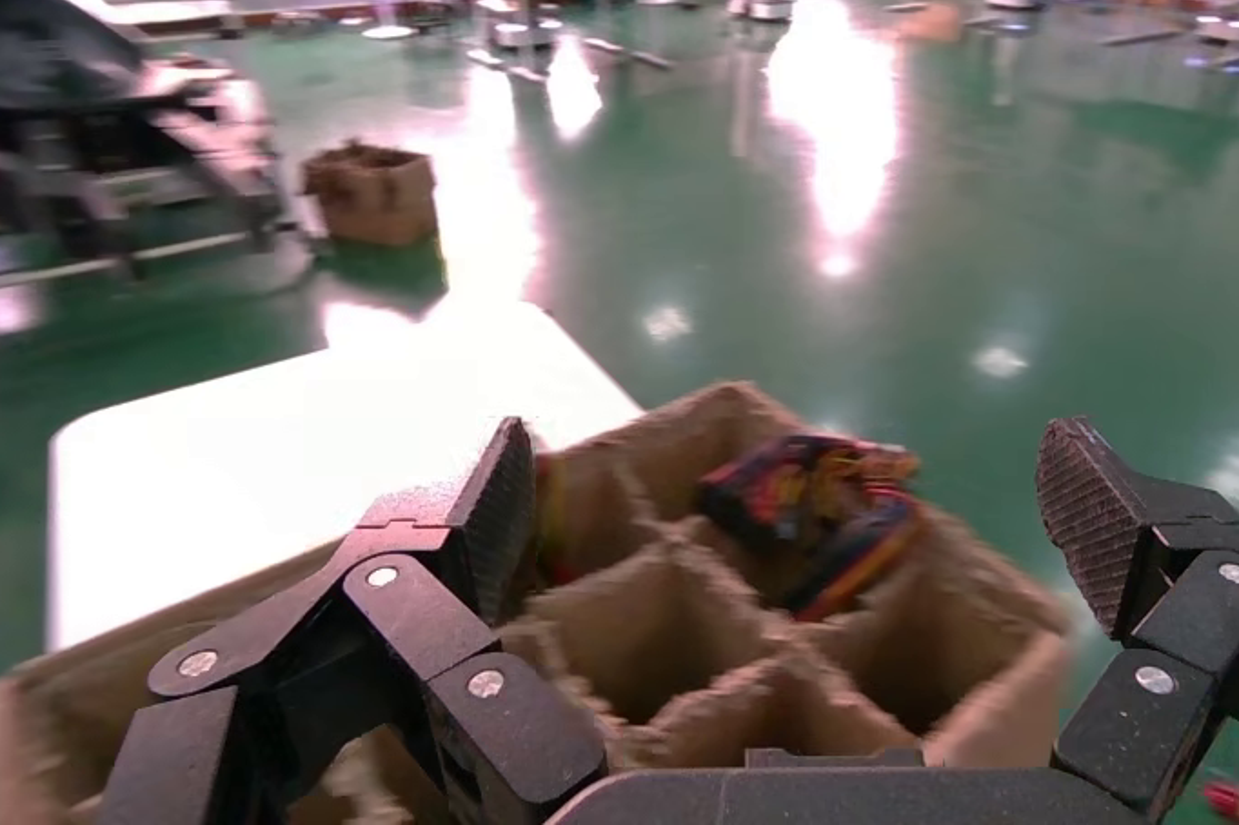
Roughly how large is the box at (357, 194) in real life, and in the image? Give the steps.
Real size ≈ 44.0 cm
Opposite edges: (313, 197), (433, 189)
Apparent size = sqrt((433 - 313)^2 + (197 - 189)^2) = 120 px
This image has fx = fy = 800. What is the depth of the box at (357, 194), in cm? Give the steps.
Depth = focal length * real size / apparent size = 800 * 44.0 / 120 = 293.3 cm
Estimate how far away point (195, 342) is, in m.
2.31
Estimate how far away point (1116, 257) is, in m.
2.87
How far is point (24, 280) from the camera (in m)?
2.53
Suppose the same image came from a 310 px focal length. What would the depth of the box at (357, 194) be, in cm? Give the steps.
Depth = focal length * real size / apparent size = 310 * 44.0 / 120 = 113.7 cm
